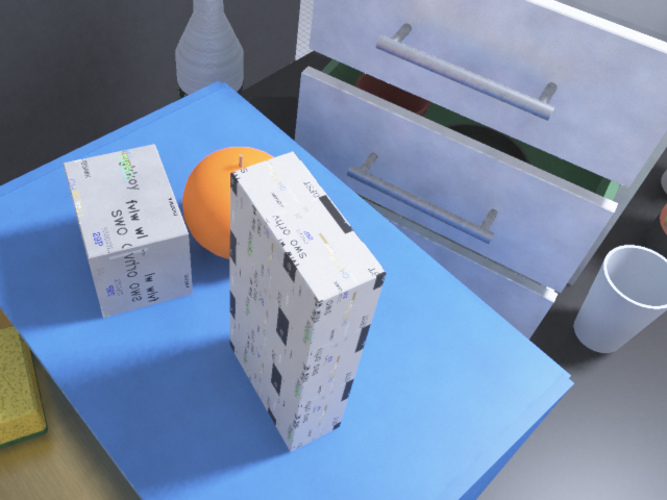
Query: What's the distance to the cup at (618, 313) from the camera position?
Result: 756 mm
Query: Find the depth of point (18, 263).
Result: 486 mm
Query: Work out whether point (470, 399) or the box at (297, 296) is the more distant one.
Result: Point (470, 399)
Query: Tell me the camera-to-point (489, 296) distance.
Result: 734 mm
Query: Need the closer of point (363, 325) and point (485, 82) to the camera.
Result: Point (363, 325)
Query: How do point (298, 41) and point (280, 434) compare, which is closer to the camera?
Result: Point (280, 434)
